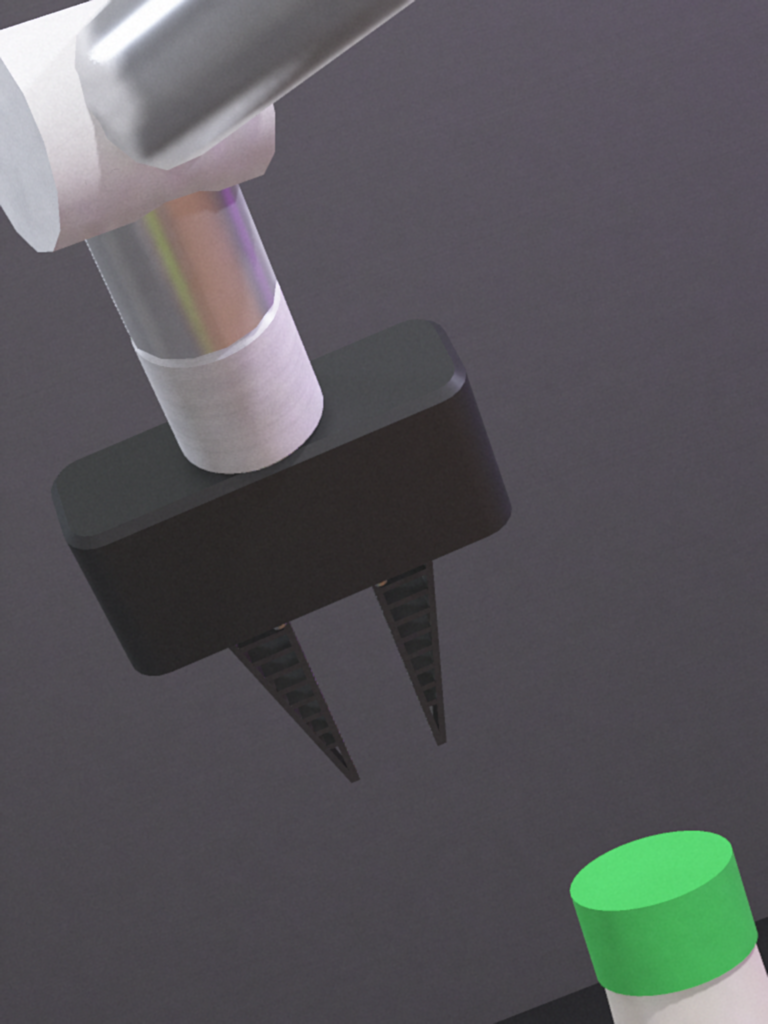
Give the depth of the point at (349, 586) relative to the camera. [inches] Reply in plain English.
Depth: 29.6 inches.
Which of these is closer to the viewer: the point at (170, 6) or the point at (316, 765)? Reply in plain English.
The point at (170, 6) sits closer.
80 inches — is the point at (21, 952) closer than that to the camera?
No
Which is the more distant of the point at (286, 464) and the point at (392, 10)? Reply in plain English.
The more distant is the point at (286, 464).
